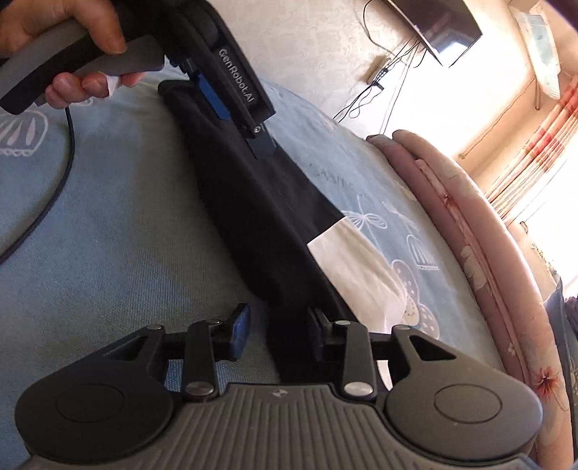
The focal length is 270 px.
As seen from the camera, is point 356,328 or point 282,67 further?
point 282,67

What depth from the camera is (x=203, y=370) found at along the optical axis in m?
0.064

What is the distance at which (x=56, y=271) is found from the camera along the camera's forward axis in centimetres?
10.9

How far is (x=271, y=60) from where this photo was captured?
1107mm

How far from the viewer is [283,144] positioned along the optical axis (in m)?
0.381

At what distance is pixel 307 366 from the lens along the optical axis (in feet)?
0.432

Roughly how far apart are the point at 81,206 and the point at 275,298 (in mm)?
140

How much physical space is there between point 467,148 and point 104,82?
2426mm

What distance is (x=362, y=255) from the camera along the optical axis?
0.859ft

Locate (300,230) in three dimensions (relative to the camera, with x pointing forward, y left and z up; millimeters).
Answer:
(236, -18, 15)

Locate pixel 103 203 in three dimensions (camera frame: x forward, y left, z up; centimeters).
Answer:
(15.3, 12.0, 3.0)

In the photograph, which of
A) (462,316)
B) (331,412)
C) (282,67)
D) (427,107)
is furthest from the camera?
(427,107)

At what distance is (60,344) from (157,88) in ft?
1.091

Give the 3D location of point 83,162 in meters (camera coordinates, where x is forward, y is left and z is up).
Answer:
(0.161, 0.152, 0.066)

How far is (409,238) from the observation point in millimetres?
449

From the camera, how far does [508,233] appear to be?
58.0 centimetres

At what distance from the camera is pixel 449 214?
2.300 feet

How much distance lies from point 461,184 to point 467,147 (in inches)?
61.44

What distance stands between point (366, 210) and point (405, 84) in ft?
4.623

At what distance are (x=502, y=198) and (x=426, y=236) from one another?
1872 mm

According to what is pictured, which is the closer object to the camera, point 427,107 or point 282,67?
point 282,67

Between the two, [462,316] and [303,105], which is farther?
[303,105]

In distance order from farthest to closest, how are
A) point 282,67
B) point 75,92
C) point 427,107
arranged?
point 427,107 > point 282,67 > point 75,92
